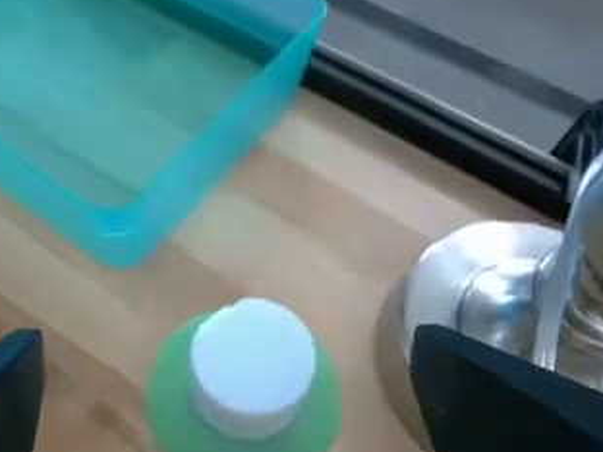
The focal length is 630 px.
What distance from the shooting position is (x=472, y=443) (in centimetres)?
9.3

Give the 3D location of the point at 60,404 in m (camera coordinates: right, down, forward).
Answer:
(-0.111, 0.083, 0.273)

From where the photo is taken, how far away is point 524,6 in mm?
1886

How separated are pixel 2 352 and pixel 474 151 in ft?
1.08

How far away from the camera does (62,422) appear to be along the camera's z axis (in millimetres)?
269

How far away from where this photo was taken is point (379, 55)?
1.70m

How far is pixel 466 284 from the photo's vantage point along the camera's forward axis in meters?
0.30

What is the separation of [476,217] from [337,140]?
0.293 feet

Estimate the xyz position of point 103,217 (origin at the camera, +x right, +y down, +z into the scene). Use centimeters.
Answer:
(-8.8, -0.4, 26.7)

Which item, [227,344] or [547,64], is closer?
[227,344]

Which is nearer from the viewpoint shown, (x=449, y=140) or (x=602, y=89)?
(x=449, y=140)

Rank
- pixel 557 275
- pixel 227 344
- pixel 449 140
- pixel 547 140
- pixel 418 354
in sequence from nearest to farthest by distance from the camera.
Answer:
pixel 418 354
pixel 227 344
pixel 557 275
pixel 449 140
pixel 547 140

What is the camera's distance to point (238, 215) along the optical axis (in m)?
0.34

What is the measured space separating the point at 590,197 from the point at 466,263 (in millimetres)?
93

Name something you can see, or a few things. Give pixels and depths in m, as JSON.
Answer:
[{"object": "white cap", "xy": [250, 369], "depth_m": 0.134}]

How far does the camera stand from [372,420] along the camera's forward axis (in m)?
0.29

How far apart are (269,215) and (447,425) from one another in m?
0.26

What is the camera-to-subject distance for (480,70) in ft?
5.64
